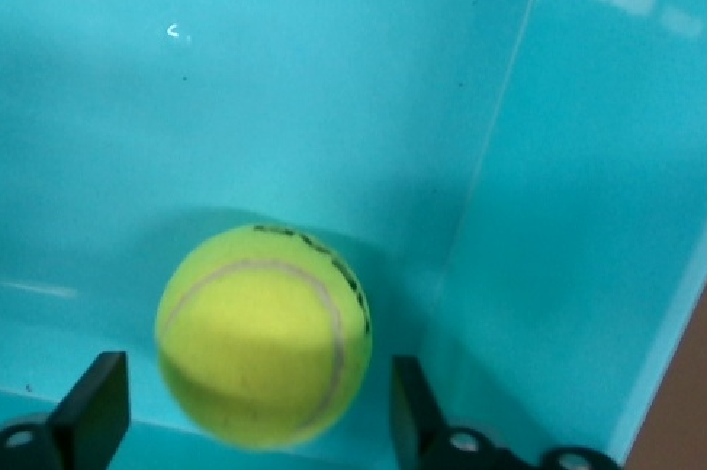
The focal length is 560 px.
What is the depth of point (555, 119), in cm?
15.4
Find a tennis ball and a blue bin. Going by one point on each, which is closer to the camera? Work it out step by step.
Tennis ball: at (263, 334), depth ≈ 14.9 cm
Blue bin: at (124, 41), depth ≈ 18.4 cm
Comparison: 14.9 < 18.4
Closer: tennis ball
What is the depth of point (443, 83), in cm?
18.6
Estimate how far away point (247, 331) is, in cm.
14.9
